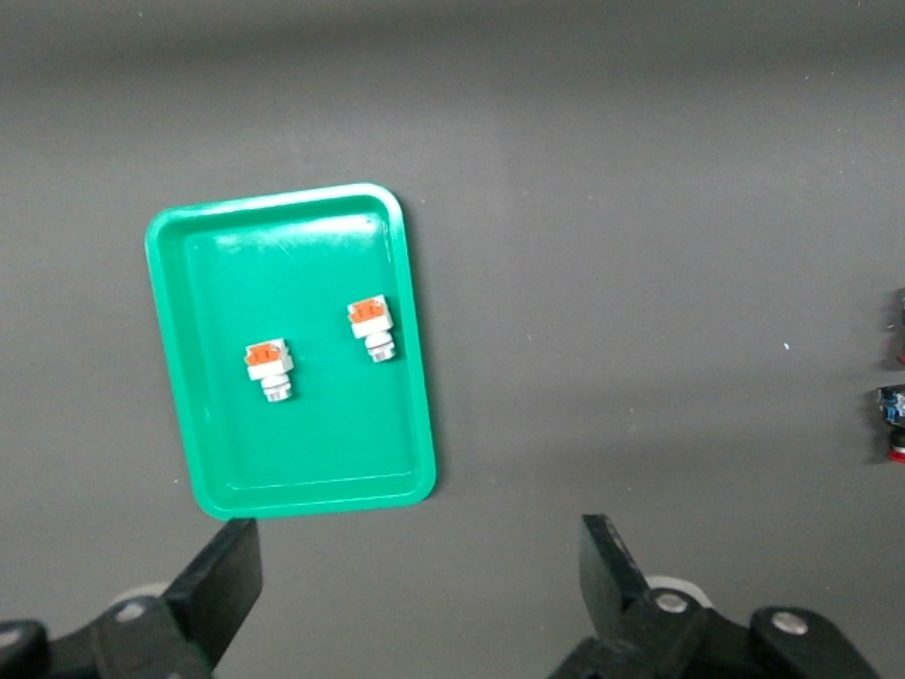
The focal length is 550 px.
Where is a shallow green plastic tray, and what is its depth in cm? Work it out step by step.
Pixel: (249, 269)
Edge pixels: (270, 196), (311, 512)
Span in the image = √((311 - 270)² + (512 - 196)²) = 319 px
Real span ≈ 33.2 cm
Depth = focal length · real span / span in the image = 550 · 33.2 / 319 = 57.2 cm
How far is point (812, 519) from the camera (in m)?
0.58
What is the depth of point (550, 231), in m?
0.55
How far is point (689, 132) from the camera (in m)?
0.53
